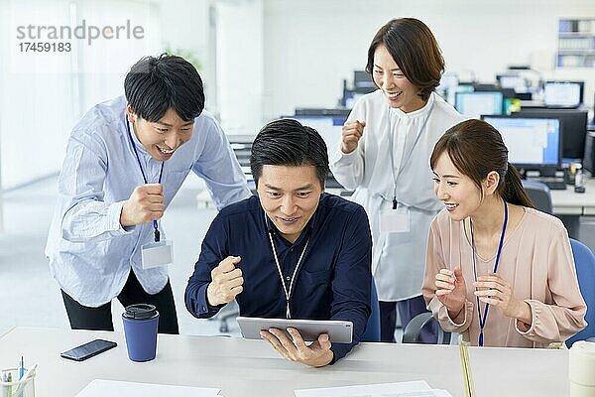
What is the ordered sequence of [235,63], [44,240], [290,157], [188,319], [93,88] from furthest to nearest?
[235,63] > [93,88] > [44,240] > [188,319] > [290,157]

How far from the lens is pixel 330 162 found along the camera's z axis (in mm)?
2771

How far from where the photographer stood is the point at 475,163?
2.13m

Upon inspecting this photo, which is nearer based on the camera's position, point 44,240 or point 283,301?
point 283,301

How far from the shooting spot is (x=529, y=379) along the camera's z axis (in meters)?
1.81

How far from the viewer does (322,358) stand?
186 cm

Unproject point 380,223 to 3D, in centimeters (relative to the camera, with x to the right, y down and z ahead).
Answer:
(29, 9, 277)

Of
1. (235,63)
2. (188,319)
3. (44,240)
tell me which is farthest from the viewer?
(235,63)

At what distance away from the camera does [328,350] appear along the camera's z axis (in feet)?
6.11

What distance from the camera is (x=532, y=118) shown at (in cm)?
462

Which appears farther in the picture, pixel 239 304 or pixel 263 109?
pixel 263 109

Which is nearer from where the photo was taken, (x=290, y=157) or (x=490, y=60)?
(x=290, y=157)

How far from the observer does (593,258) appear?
231cm

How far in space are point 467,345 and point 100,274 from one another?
1.11 meters

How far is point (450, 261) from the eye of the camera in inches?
89.3

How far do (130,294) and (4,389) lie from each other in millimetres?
943

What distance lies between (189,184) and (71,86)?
143cm

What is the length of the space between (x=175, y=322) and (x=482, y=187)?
108 cm

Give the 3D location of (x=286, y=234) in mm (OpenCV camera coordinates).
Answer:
(-30, 97, 2096)

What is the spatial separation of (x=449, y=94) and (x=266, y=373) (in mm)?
7446

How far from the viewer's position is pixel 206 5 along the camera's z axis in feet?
33.0

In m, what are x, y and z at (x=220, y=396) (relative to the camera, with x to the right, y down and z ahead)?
(-0.17, 0.44, 1.74)

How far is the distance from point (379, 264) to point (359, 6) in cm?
1201
